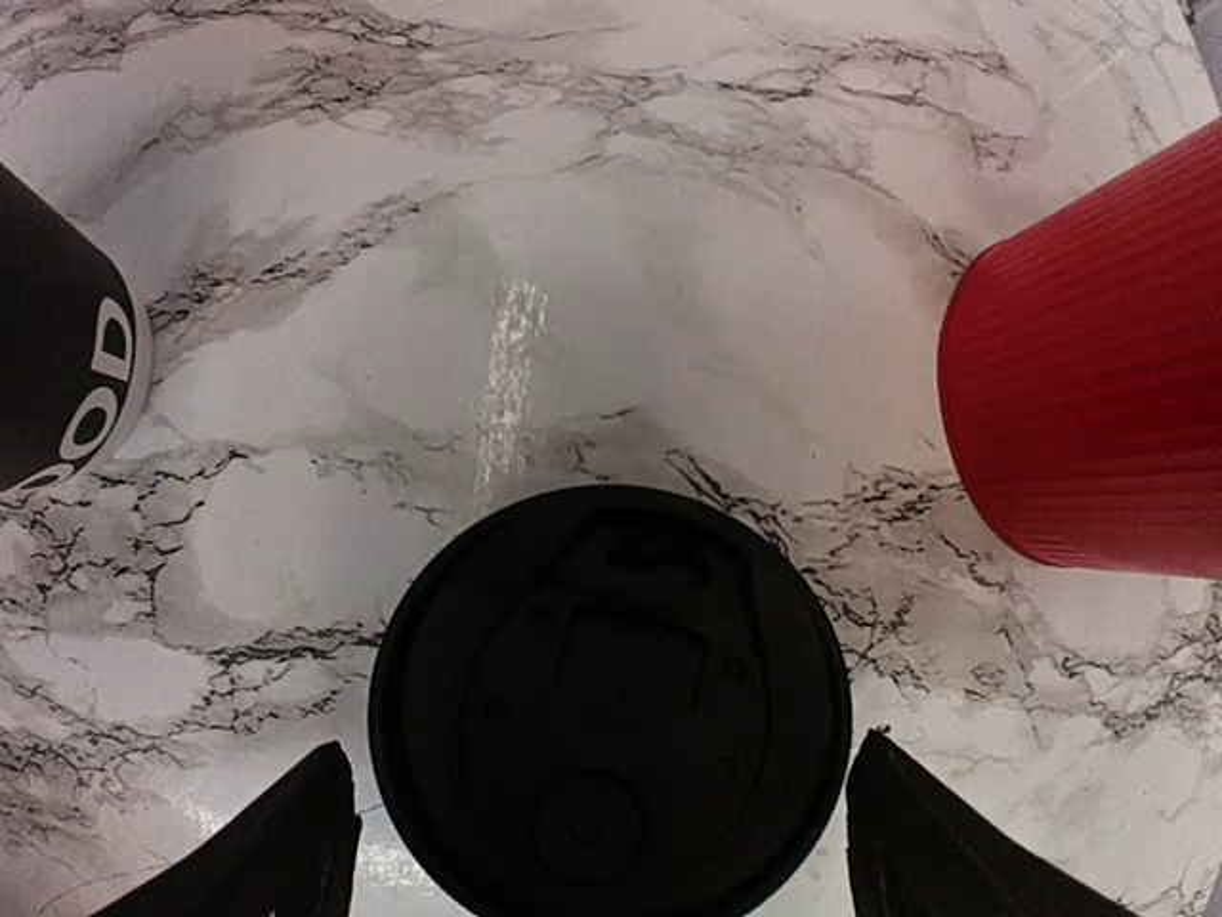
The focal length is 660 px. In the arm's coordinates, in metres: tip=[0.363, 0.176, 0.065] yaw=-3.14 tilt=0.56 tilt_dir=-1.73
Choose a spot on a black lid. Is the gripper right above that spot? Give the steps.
Black lid: at (608, 696)
Where the gripper would land: (602, 786)
Gap right in the picture ≈ 0.001 m
Gap up in the picture ≈ 0.015 m
Picture right, in the arm's axes = (cos(yaw), sin(yaw)) = (cos(-3.14), sin(-3.14)) = (-1.000, -0.002)
Picture up, in the arm's axes = (-sin(yaw), cos(yaw)) = (0.002, -1.000)
Move = gap right × picture right + gap up × picture up = 0.001 × (-1.000, -0.002) + 0.015 × (0.002, -1.000) = (-0.001, -0.015) m
Goal = tip + move = (0.363, 0.176) + (-0.001, -0.015) = (0.362, 0.161) m
Distance to move = √((-0.001)² + (-0.015)²) = 0.015 m
Lined up (within 0.02 m)? 0.015 < 0.02, so yes
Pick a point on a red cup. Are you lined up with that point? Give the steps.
Red cup: at (1079, 354)
Where the gripper would land: (602, 786)
Gap right in the picture ≈ 0.105 m
Gap up in the picture ≈ 0.075 m
Picture right, in the arm's axes = (cos(yaw), sin(yaw)) = (cos(-3.14), sin(-3.14)) = (-1.000, -0.002)
Picture up, in the arm's axes = (-sin(yaw), cos(yaw)) = (0.002, -1.000)
Move = gap right × picture right + gap up × picture up = 0.105 × (-1.000, -0.002) + 0.075 × (0.002, -1.000) = (-0.105, -0.075) m
Goal = tip + move = (0.363, 0.176) + (-0.105, -0.075) = (0.258, 0.101) m
Distance to move = √((-0.105)² + (-0.075)²) = 0.129 m
Lined up (within 0.02 m)? 0.129 ≥ 0.02, so no
